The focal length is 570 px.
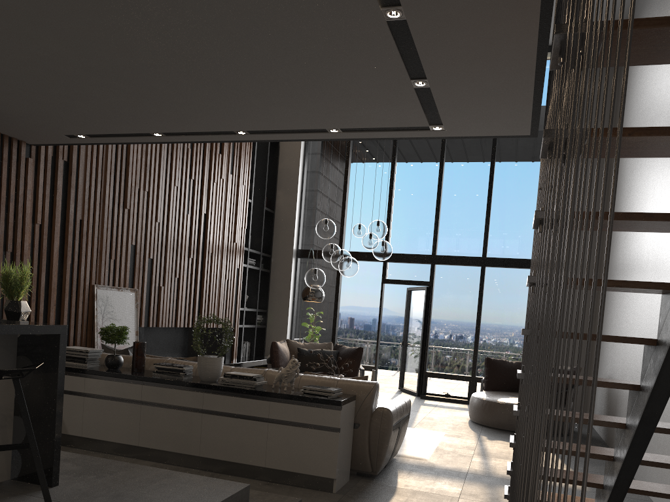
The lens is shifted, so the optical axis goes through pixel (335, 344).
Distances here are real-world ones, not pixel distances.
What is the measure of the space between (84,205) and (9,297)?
3.13 meters

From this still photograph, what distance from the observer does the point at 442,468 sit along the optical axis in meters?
5.27

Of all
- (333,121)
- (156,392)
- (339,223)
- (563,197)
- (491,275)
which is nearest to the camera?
(563,197)

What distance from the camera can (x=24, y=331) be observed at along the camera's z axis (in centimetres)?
292

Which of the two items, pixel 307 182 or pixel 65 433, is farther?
pixel 307 182

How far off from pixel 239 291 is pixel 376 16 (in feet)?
22.8

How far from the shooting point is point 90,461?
148 inches

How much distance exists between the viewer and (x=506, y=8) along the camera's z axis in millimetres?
2373

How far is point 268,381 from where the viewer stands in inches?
191

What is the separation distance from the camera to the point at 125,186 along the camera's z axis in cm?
642

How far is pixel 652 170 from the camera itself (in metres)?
5.93

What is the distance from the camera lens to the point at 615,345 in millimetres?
7139

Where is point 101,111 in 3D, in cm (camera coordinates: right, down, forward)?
(-167, -166, 409)

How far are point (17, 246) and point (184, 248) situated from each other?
8.79 feet

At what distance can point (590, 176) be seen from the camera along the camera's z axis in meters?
1.14

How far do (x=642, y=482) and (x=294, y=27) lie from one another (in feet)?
10.7

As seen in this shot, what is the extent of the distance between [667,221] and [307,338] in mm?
8999

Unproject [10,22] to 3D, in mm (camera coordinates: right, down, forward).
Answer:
(-1609, -1598, 2843)

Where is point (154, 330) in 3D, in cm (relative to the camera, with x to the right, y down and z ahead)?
(-250, -19, 795)

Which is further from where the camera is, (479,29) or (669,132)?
(479,29)

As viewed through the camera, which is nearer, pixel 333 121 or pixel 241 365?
pixel 333 121

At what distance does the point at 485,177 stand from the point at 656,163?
13.9 feet

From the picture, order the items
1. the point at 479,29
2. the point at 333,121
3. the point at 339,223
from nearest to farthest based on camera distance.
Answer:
the point at 479,29, the point at 333,121, the point at 339,223
